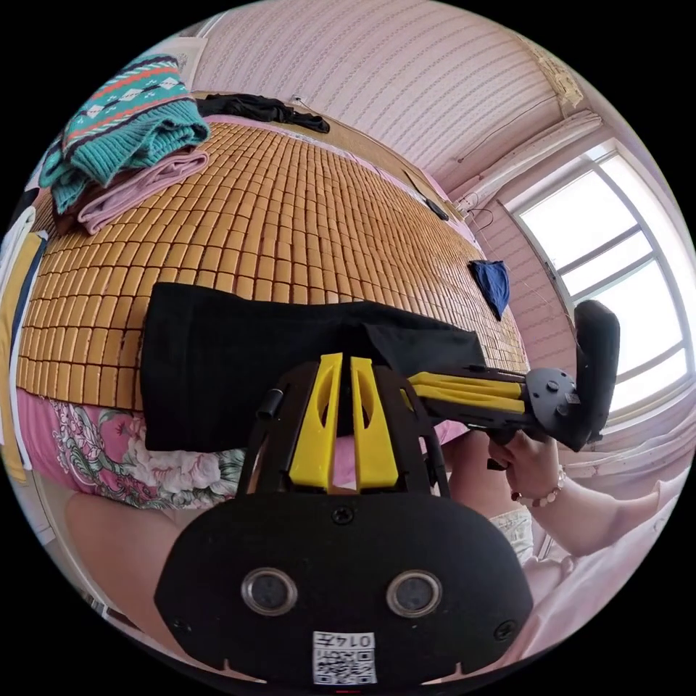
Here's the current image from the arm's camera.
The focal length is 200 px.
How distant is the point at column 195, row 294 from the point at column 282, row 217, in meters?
About 0.232 meters, straight-line.
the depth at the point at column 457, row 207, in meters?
Looks like 1.181 meters.
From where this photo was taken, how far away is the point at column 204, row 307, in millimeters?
Roughly 184 millimeters.
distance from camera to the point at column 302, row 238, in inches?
Roughly 12.4 inches.
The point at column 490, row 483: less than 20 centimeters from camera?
Nope.
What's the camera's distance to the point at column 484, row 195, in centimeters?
Around 139.1 centimeters.
